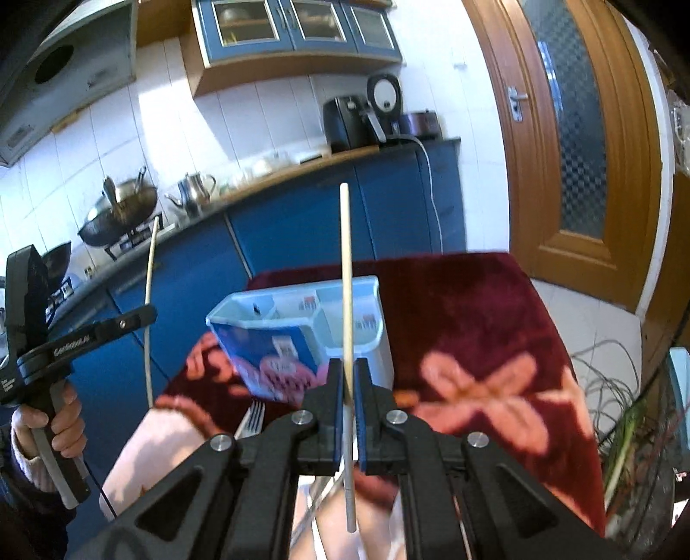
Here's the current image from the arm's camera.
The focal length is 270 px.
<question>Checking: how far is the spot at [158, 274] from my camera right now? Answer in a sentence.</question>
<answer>The spot at [158, 274] appears at a camera distance of 545 mm.</answer>
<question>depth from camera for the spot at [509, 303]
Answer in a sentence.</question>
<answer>Looking through the camera, the spot at [509, 303] is about 320 mm away.</answer>
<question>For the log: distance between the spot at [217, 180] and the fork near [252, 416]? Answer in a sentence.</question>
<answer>The distance separating the spot at [217, 180] and the fork near [252, 416] is roughly 1068 mm.</answer>
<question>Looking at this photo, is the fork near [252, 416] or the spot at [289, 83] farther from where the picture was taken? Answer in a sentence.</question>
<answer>Depth comparison of the fork near [252, 416] and the spot at [289, 83]: the farther is the spot at [289, 83].</answer>
